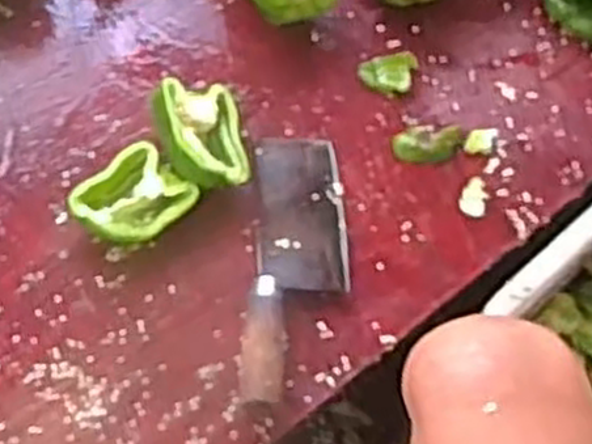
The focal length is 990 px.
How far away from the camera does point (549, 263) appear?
741mm

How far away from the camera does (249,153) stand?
764mm

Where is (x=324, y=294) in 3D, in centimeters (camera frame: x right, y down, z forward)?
(1.8, 5.0, 71.7)

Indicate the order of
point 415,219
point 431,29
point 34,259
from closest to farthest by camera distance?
point 34,259, point 415,219, point 431,29

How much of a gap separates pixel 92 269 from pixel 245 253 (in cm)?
11.2

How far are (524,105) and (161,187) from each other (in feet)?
1.042

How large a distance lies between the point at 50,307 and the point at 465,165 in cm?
34.7

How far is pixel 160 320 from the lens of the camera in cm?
69.7

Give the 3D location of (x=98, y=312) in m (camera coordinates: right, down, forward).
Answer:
(-0.139, 0.064, 0.688)

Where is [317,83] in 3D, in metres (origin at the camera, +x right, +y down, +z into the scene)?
(0.017, -0.116, 0.825)

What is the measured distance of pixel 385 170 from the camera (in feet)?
2.607

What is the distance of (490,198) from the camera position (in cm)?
79.8

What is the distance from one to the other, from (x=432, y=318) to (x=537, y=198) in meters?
0.144

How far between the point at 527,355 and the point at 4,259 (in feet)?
1.165

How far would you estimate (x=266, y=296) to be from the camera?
27.36 inches

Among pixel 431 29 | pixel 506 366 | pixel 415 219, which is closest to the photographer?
pixel 506 366

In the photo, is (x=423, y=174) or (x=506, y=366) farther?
(x=423, y=174)

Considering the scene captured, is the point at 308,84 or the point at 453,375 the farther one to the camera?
the point at 308,84

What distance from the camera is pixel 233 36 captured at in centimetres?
83.6

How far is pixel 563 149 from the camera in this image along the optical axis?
0.834 metres

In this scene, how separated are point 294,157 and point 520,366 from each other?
273mm

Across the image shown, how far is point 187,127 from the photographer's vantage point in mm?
733

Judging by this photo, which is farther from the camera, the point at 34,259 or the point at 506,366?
the point at 34,259
